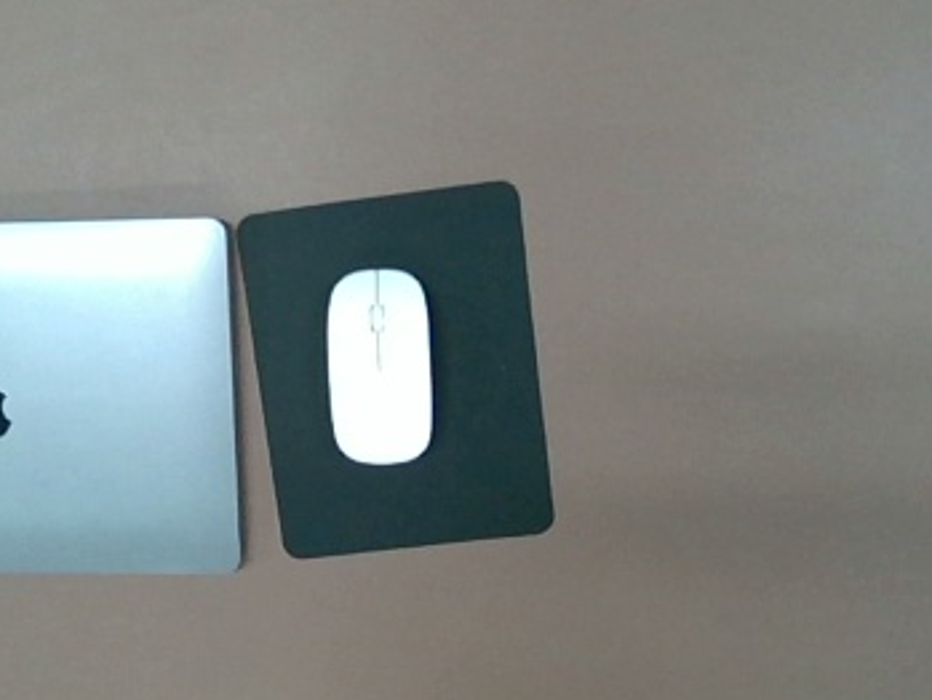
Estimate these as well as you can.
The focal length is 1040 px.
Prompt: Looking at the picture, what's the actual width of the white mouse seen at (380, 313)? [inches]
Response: 2.2 in wide.

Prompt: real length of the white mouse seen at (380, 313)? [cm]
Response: That's around 11.1 cm.

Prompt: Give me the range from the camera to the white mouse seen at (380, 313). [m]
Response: Depth: 0.585 m.

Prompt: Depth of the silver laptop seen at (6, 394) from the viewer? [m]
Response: 0.617 m, roughly.

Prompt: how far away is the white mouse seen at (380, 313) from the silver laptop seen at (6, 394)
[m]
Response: 0.230 m

